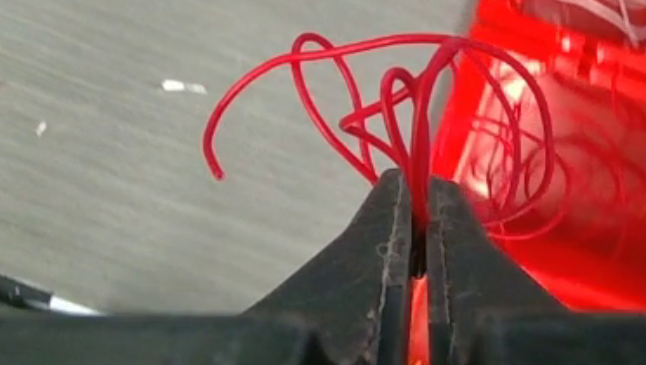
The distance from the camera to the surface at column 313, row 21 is 44.5 cm.
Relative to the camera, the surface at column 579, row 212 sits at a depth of 43.8 cm.
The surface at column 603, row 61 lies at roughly 35.3 cm from the camera.
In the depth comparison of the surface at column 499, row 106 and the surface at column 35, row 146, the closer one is the surface at column 499, row 106.
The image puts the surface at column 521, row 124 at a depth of 42.6 cm.
